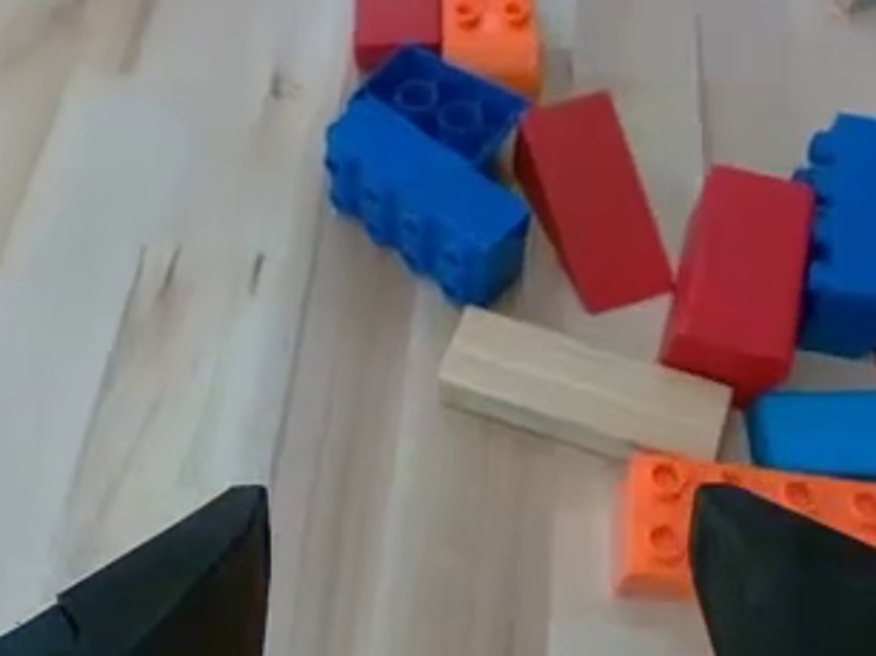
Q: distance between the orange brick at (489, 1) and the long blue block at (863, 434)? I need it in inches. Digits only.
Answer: 7.2
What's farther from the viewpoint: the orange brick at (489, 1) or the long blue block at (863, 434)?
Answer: orange brick
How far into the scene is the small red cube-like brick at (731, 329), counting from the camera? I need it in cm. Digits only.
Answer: 23.9
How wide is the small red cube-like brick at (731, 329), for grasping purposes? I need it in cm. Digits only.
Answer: 3.1
